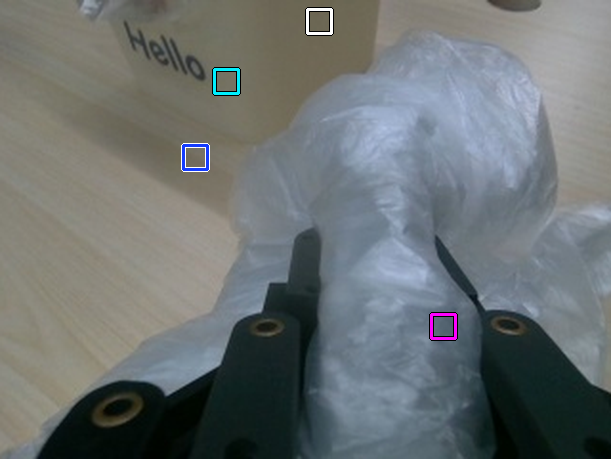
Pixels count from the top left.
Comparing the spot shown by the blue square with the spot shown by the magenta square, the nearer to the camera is the spot shown by the magenta square.
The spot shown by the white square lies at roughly 23.4 cm from the camera.
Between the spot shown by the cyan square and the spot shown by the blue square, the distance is 5.3 cm.
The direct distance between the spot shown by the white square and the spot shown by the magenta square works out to 21.1 cm.
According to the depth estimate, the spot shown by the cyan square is 23.2 cm from the camera.
